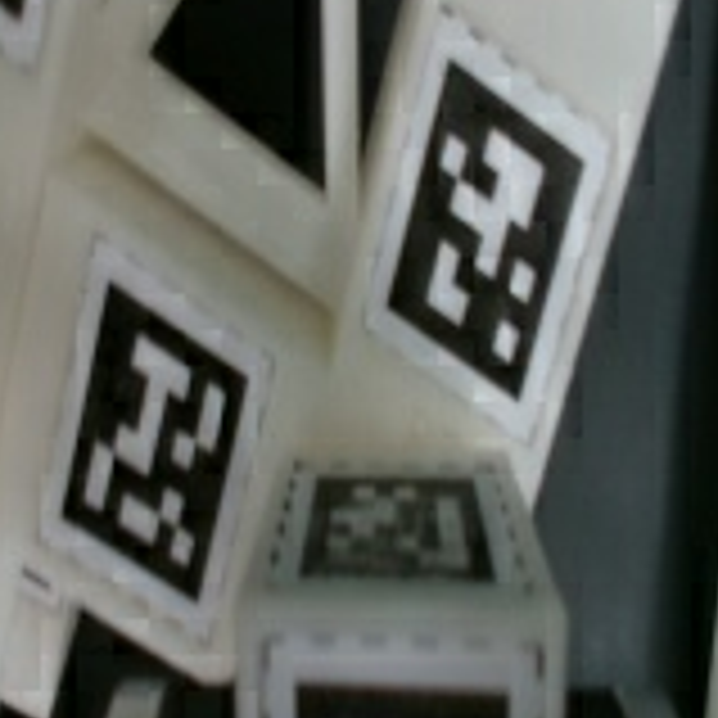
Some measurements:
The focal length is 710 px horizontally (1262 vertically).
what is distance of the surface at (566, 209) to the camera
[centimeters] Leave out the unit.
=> 9.2
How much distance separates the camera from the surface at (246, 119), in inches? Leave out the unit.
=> 7.4
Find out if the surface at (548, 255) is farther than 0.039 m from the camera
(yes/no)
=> Yes
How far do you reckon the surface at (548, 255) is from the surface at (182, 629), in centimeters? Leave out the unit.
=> 5.7
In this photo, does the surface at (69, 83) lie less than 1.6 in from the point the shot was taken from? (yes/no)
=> No
